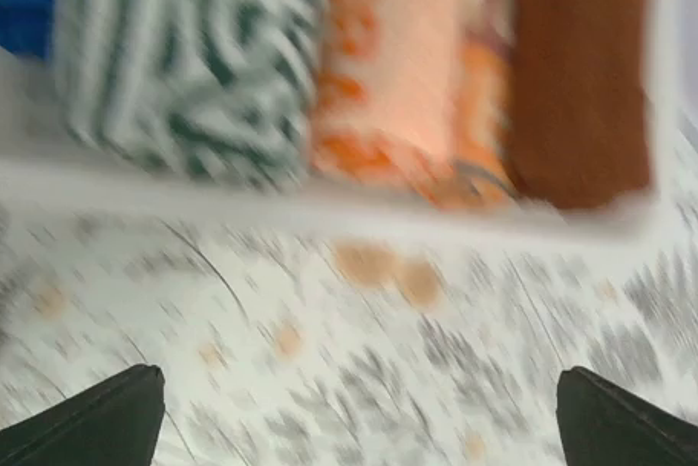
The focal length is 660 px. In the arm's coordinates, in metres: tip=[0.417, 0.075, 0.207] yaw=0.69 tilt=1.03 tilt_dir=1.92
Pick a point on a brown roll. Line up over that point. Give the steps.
Brown roll: at (576, 141)
Spot straight below the gripper: (168, 357)
Gap right in the picture ≈ 0.169 m
Gap up in the picture ≈ 0.106 m
Picture right, in the arm's axes = (cos(yaw), sin(yaw)) = (cos(0.69), sin(0.69)) = (0.771, 0.637)
Picture up, in the arm's axes = (-sin(yaw), cos(yaw)) = (-0.637, 0.771)
Move = gap right × picture right + gap up × picture up = 0.169 × (0.771, 0.637) + 0.106 × (-0.637, 0.771) = (0.063, 0.189) m
Goal = tip + move = (0.417, 0.075) + (0.063, 0.189) = (0.480, 0.264) m
Length of the move = √(0.063² + 0.189²) = 0.199 m
Lined up before the move (within 0.02 m)? 0.199 ≥ 0.02, so no
